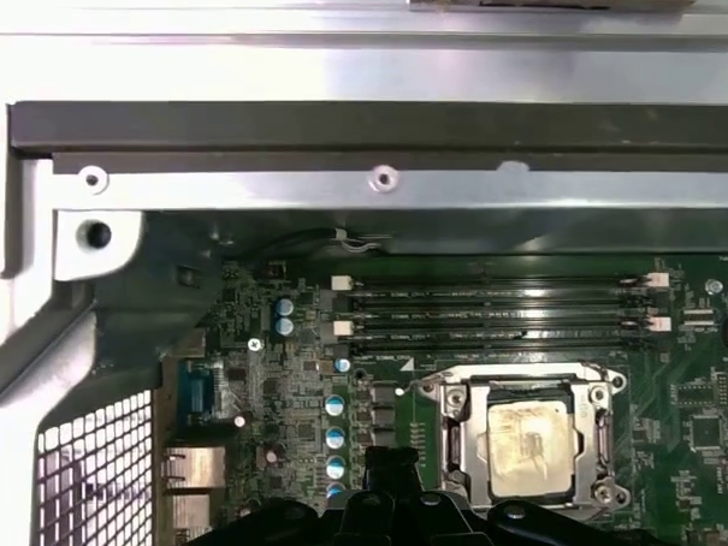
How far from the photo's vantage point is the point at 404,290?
0.230m

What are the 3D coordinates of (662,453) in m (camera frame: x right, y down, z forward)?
(0.146, 0.089, 0.232)

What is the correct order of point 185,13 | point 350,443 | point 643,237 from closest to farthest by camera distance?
point 643,237 < point 350,443 < point 185,13

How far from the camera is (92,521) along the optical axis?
0.456ft

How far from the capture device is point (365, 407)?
225 millimetres

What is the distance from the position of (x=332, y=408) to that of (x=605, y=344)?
136mm

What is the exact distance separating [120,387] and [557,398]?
0.617 ft

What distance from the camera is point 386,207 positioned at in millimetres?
84

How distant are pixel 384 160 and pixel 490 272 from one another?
0.528 ft

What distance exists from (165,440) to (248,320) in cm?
6.3

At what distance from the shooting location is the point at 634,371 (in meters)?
0.234

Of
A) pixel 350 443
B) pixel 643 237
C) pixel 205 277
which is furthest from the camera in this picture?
pixel 350 443

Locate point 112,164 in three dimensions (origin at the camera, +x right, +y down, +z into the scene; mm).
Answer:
(-43, -19, 81)

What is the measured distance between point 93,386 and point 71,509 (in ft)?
0.112

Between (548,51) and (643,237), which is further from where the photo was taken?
(548,51)

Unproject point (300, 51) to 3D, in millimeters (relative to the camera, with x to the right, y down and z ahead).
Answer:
(-35, -123, 265)

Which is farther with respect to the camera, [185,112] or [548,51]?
[548,51]

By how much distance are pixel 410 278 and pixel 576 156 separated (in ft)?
0.486

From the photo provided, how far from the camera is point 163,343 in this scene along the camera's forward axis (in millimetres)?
152

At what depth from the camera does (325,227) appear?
175 millimetres

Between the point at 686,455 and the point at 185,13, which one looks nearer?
the point at 686,455

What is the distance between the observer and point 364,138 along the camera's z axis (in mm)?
82

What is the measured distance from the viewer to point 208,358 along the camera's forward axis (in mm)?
223
